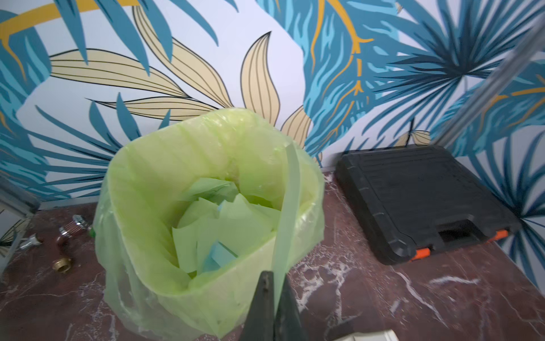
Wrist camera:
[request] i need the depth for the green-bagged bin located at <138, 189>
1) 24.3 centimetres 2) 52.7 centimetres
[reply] 1)
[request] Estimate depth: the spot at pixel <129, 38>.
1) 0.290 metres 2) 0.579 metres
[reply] 1)
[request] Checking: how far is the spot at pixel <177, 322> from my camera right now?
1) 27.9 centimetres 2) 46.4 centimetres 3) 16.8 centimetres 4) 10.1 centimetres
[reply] 3)
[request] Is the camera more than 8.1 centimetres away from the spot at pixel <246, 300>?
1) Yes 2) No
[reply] 1)
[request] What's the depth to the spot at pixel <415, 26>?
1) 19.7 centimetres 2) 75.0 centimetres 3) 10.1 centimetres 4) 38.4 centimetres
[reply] 4)
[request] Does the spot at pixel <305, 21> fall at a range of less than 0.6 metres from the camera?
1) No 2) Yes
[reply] 2)
